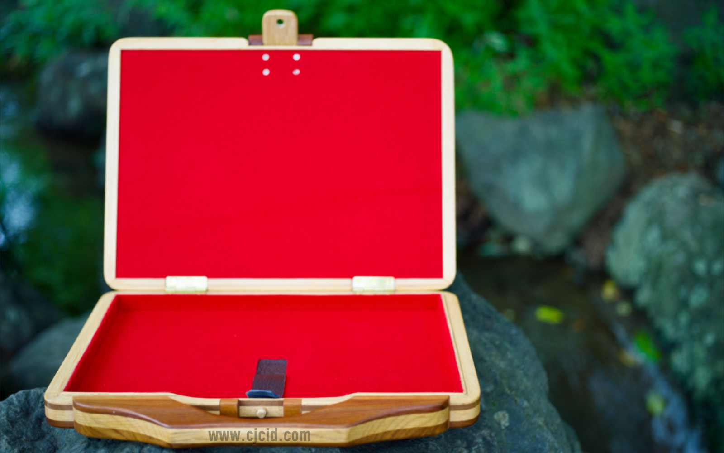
* **the light wood frame near (273, 407) depth:** 93 centimeters
* **width (the wooden attaché case near (277, 246)):** 41 centimeters
* **the light wood frame near (273, 407) end-to-end length:** 41 centimeters
